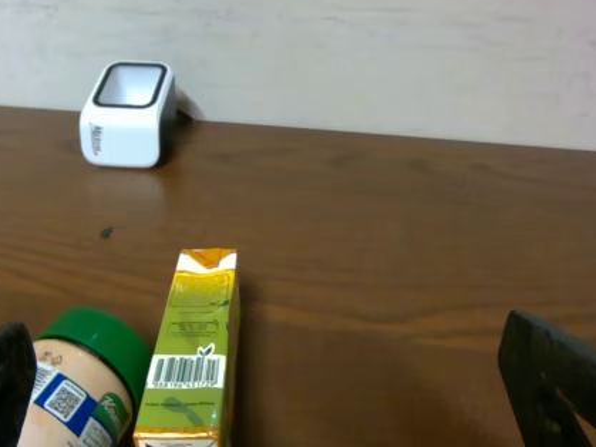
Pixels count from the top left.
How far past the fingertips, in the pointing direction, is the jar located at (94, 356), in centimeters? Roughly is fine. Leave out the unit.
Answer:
10
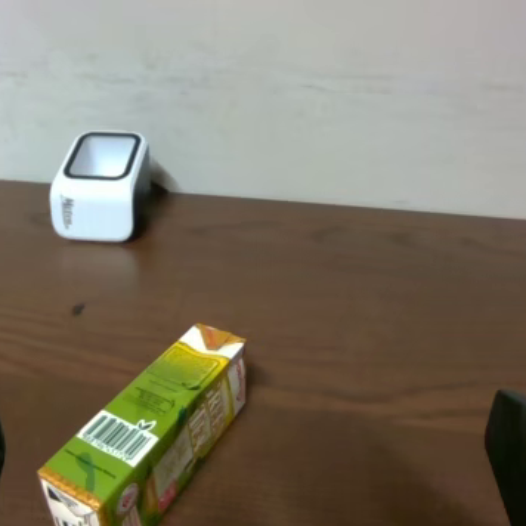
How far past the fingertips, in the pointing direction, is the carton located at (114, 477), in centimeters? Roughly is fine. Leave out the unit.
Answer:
8
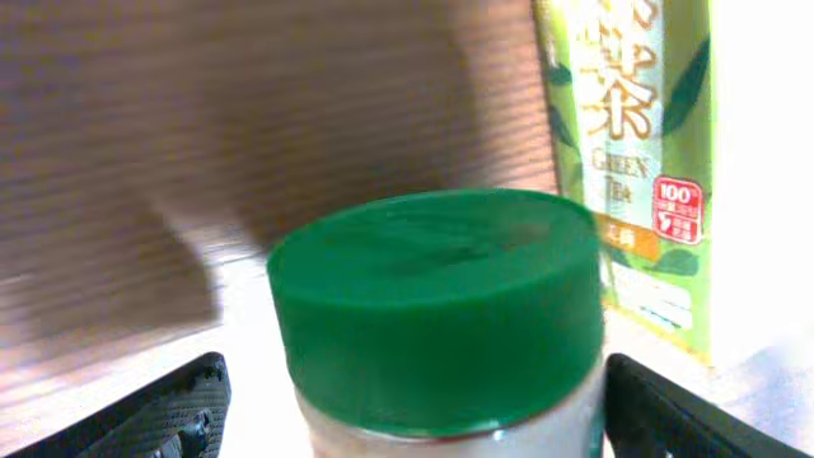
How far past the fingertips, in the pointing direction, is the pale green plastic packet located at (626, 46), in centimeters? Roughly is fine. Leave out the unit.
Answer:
3
